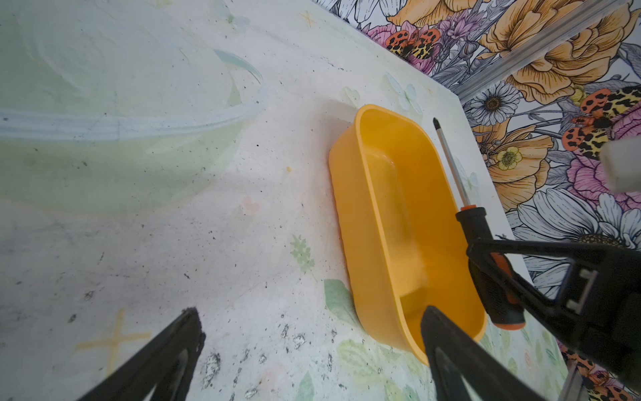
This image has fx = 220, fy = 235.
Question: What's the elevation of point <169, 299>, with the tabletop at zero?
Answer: 0.0 centimeters

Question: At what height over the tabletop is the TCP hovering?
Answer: 10.6 centimeters

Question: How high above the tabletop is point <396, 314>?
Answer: 6.5 centimeters

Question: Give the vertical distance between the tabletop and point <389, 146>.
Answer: 2.2 centimeters

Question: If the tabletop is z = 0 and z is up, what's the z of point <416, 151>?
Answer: 4.6 centimeters

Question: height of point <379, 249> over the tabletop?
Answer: 6.1 centimeters

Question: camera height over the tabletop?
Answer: 19.5 centimeters

